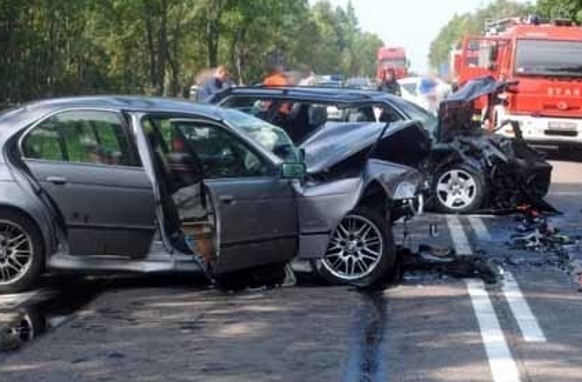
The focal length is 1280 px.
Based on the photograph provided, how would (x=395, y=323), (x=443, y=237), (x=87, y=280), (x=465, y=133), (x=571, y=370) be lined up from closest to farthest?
(x=571, y=370) → (x=395, y=323) → (x=87, y=280) → (x=443, y=237) → (x=465, y=133)

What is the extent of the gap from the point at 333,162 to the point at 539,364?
3575mm

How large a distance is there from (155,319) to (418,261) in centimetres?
326

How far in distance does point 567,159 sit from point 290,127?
1450 centimetres

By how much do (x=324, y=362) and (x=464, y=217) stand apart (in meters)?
8.22

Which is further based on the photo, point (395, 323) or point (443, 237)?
point (443, 237)

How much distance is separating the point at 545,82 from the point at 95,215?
18.1 metres

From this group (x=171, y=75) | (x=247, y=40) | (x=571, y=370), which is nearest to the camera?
(x=571, y=370)

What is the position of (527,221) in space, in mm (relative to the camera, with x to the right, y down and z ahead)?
(2789, 359, 15188)

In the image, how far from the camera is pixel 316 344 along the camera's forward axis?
824 centimetres

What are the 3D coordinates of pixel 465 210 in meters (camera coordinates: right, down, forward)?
(2.15, 0.24, 15.89)

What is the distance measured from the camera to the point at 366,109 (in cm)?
1578

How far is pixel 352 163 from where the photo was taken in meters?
10.8

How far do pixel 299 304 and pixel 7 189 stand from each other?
7.93 ft

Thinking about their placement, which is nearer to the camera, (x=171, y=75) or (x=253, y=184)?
(x=253, y=184)

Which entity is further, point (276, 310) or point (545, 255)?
point (545, 255)

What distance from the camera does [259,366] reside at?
7566 mm

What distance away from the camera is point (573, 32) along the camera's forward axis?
88.3 feet

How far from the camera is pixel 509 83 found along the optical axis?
1643 centimetres

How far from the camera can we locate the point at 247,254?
9.81 m

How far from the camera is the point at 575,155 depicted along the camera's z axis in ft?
97.4

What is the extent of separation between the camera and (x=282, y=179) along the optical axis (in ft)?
33.4

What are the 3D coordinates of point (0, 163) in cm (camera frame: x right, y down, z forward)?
(-226, -21, 997)
